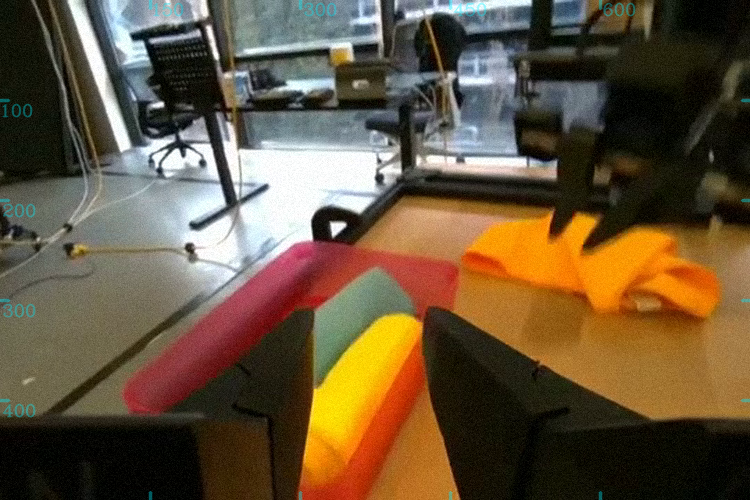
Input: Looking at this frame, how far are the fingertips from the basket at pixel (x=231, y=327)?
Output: around 34.0 cm
